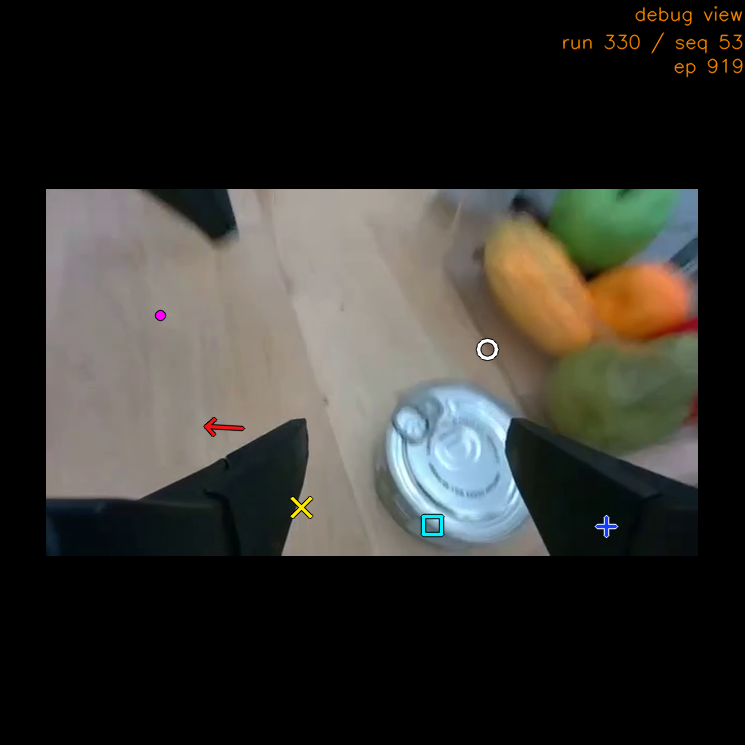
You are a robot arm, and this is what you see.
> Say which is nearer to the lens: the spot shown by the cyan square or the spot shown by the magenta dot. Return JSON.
{"value": "spot shown by the cyan square"}
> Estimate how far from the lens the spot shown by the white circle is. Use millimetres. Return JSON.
{"value_mm": 278}
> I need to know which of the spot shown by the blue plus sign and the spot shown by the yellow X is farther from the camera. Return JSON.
{"value": "spot shown by the yellow X"}
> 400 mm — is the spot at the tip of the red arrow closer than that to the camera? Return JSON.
{"value": true}
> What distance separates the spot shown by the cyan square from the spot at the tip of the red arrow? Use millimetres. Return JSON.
{"value_mm": 136}
